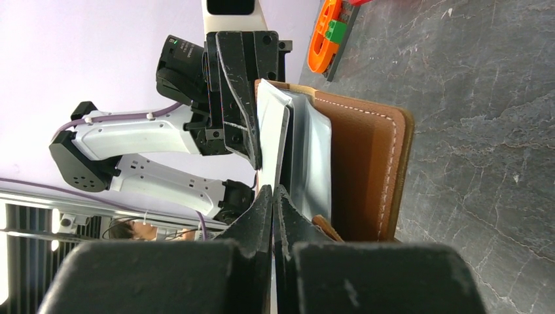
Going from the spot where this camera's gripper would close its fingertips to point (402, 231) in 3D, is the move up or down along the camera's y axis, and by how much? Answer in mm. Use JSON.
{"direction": "down", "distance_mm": 48}

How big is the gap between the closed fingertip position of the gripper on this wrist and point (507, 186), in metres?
0.140

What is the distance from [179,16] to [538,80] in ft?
2.529

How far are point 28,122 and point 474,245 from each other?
1.006m

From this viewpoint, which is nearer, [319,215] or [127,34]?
[319,215]

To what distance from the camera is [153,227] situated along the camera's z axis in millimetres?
937

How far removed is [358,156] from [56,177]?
985 mm

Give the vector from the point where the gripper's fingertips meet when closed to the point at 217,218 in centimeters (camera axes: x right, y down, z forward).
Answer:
(-11.4, 10.3, 40.8)

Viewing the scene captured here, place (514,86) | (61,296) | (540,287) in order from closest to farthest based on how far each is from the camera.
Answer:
(61,296) < (540,287) < (514,86)

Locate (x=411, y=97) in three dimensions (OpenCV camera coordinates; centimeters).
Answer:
(13.1, -5.8, 27.0)

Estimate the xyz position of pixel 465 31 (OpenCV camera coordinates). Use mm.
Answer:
(149, -100, 221)

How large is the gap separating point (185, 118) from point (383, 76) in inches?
10.05

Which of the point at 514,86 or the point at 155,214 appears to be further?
the point at 155,214

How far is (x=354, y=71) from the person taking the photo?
1.353 ft

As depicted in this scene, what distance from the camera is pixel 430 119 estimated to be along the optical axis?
0.239m

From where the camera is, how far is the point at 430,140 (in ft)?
0.770

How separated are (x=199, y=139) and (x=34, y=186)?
75.4 centimetres

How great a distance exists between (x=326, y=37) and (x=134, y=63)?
1.787ft

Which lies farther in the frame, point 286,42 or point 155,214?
point 155,214

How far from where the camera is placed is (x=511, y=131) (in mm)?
170

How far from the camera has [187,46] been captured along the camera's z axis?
31.2cm

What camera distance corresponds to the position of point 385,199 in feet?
0.310

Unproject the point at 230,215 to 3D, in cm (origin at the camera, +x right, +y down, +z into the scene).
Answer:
(-9.0, 11.3, 55.5)

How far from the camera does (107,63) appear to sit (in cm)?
74.6

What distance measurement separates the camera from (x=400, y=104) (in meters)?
0.285

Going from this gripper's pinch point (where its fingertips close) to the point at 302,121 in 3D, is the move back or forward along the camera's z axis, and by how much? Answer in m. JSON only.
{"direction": "back", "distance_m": 0.021}

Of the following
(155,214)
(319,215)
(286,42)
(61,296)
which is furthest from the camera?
(155,214)
